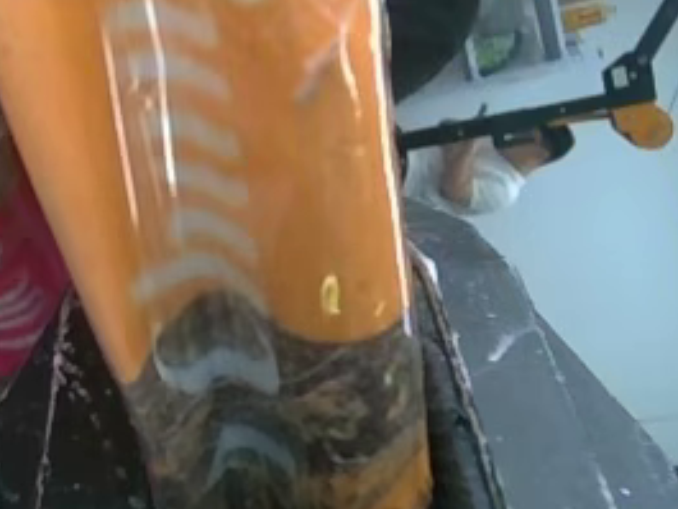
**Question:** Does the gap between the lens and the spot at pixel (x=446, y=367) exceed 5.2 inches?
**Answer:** no

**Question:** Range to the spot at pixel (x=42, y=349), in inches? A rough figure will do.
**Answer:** 3 inches from the camera.

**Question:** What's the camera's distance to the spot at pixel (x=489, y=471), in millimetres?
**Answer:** I'd estimate 63 millimetres.

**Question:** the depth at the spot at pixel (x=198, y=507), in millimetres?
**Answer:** It's about 63 millimetres away.

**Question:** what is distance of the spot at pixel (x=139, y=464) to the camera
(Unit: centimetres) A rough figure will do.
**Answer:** About 6 centimetres.

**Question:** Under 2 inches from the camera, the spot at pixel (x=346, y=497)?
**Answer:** no

